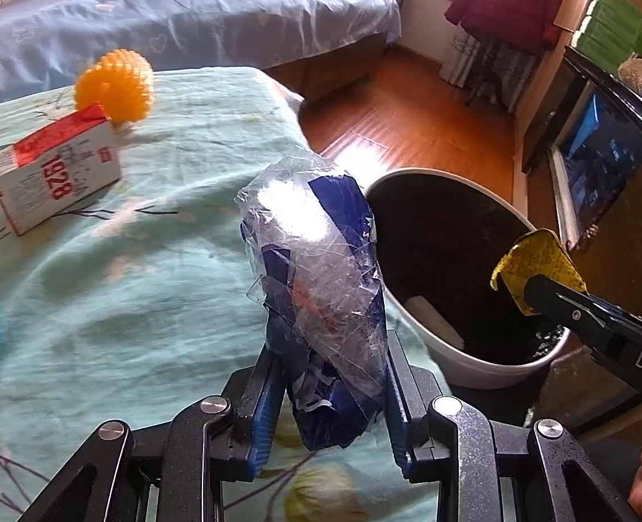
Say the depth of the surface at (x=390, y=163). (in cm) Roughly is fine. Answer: approximately 116 cm
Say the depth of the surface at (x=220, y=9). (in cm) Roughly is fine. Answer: approximately 55 cm
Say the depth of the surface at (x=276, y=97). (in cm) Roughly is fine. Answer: approximately 31 cm
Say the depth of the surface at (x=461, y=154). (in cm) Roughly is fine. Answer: approximately 135 cm
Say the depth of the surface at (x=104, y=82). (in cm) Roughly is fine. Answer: approximately 20 cm
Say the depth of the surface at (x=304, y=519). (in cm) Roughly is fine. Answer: approximately 10 cm
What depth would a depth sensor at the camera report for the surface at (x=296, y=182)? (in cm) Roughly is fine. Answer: approximately 12 cm
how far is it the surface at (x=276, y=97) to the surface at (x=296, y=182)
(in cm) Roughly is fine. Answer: approximately 23 cm
